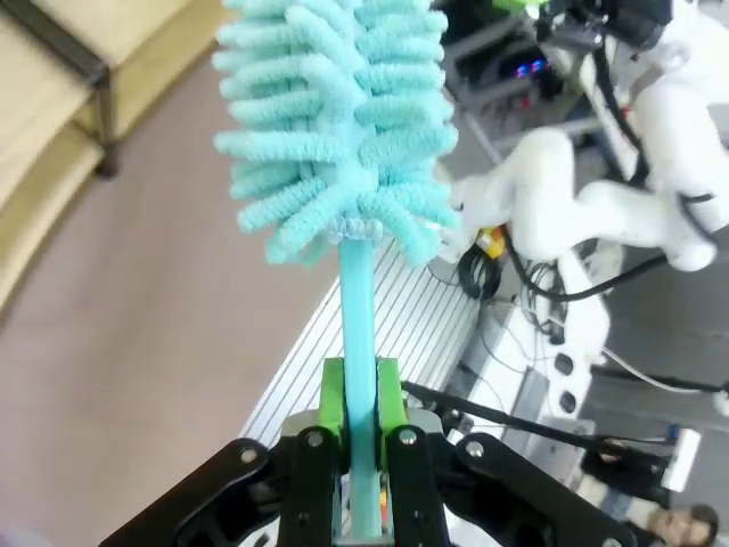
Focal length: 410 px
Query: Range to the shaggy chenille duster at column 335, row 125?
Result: 10.0 centimeters
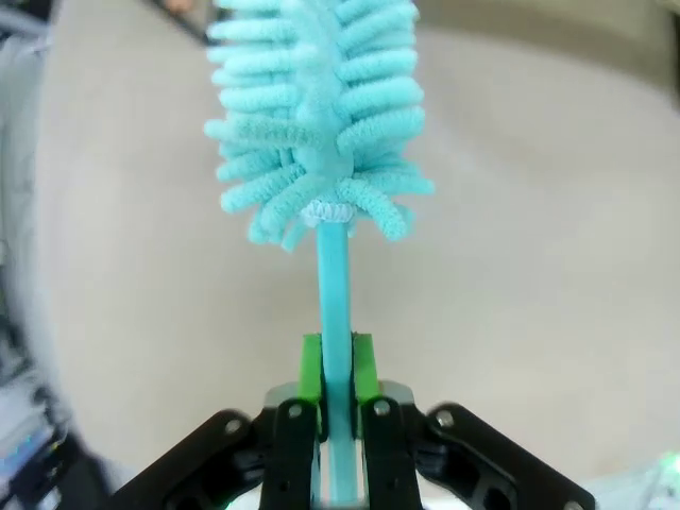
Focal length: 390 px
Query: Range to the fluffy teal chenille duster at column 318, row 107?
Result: 10.4 centimeters
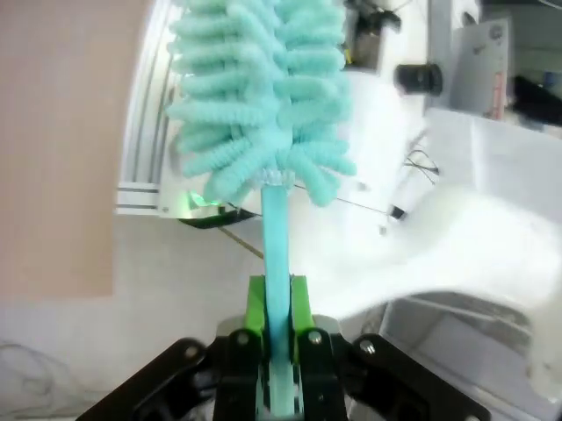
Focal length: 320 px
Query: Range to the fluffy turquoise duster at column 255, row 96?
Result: 10.4 centimeters
